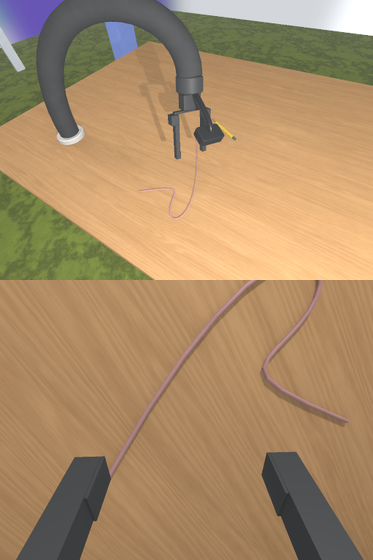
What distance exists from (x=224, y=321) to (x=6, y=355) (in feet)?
0.47

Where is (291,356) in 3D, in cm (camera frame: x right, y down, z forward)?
(8.4, -5.1, 18.3)

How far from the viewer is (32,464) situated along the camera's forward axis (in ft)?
0.54

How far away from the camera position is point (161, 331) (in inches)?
6.25

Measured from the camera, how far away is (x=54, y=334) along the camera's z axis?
14.6cm

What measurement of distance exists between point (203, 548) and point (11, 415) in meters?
0.19

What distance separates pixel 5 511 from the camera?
0.551 ft

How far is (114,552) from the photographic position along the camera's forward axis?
0.641ft

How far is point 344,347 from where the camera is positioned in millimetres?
191

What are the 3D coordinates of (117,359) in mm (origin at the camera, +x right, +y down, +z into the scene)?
(-47, -41, 157)

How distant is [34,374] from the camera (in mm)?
149

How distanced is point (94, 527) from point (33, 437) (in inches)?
3.35

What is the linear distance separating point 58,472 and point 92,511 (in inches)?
4.01

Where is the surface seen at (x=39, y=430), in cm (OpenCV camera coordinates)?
(-10.2, 0.7, 15.9)

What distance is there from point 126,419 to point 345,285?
0.650 feet

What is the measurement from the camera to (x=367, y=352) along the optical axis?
0.20 m

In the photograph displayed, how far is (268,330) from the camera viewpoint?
0.17 metres
